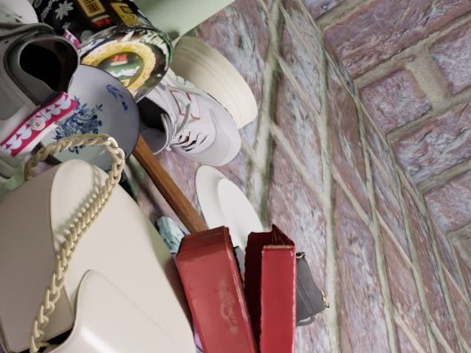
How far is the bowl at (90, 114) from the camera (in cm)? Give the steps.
Edges: (101, 69), (55, 162)
Real size ≈ 10.4 cm
Size in the image = √((101 − 55)² + (162 − 69)²) = 104 px
Focal length ≈ 820 px
Distance = focal length × real size ÷ size in the image = 820 × 10.4 ÷ 104 = 82.0 cm
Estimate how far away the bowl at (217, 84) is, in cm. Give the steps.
Edges: (176, 43), (257, 116)
Real size ≈ 14.9 cm
Size in the image = √((257 − 176)² + (116 − 43)²) = 109 px
Distance = focal length × real size ÷ size in the image = 820 × 14.9 ÷ 109 = 112.1 cm
